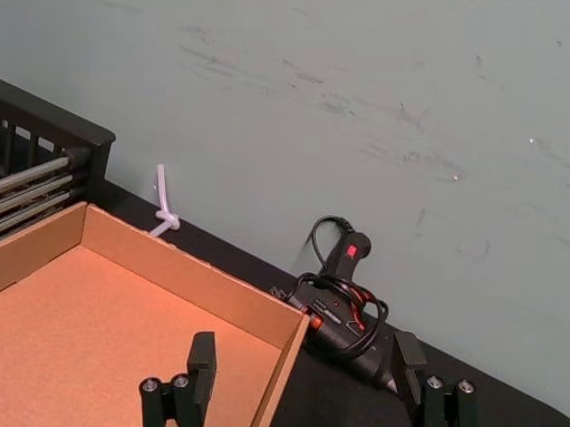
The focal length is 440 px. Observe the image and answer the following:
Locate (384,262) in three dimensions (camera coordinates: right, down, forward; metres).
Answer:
(0.092, 0.046, 0.406)

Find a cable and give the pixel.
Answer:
(360, 351)

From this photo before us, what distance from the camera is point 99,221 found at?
34.7cm

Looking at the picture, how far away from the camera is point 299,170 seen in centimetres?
40.0

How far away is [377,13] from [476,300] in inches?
10.23

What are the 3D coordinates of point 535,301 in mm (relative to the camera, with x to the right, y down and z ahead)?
(218, 77, 376)

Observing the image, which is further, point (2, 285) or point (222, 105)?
point (222, 105)

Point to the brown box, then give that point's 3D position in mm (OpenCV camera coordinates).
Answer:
(187, 264), at (-74, 39, 338)

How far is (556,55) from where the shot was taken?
12.27 inches

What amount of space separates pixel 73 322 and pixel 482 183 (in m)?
0.325

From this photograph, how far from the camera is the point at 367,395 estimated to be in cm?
33.1

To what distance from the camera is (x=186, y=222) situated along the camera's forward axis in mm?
448

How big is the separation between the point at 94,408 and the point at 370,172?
26.9 centimetres

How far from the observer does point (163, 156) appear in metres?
0.439

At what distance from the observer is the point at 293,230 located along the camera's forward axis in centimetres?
42.2

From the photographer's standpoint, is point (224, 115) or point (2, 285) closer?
point (2, 285)

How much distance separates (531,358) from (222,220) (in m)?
0.318

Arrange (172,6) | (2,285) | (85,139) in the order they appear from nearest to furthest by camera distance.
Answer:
1. (2,285)
2. (85,139)
3. (172,6)

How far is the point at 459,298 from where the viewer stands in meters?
0.396
